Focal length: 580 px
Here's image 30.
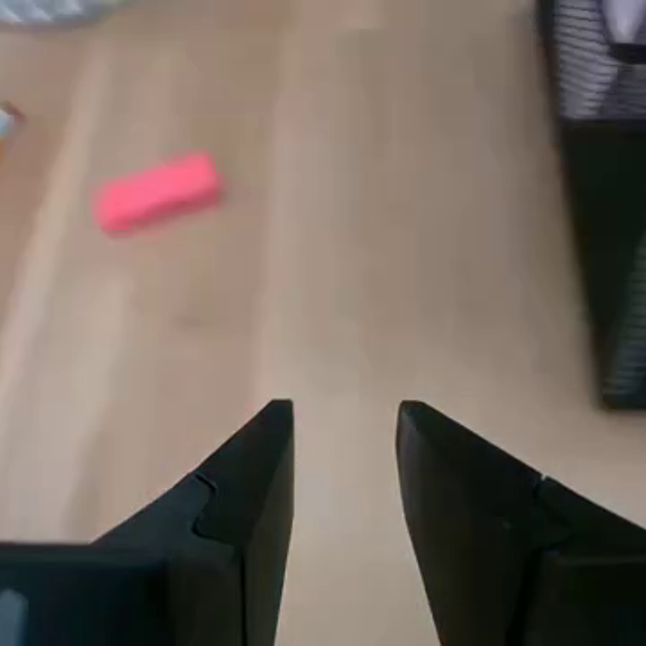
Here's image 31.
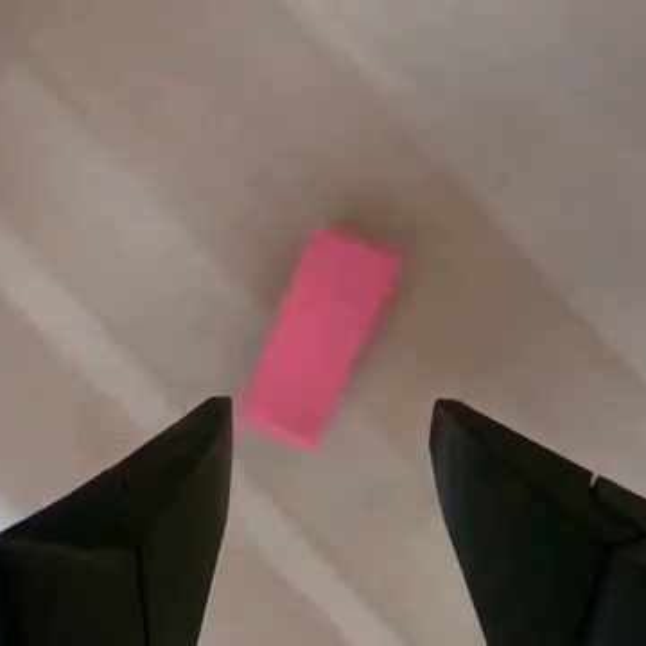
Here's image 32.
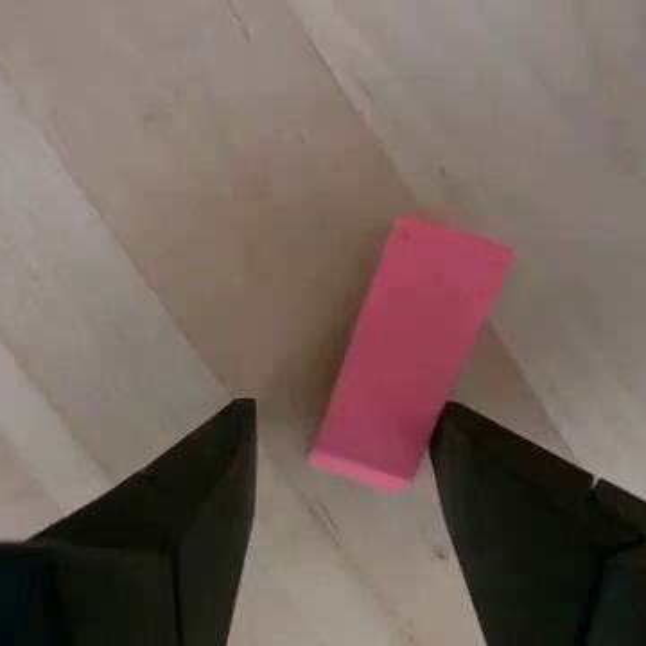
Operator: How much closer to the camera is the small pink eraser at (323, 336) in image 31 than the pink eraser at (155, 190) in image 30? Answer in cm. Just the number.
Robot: 10.6
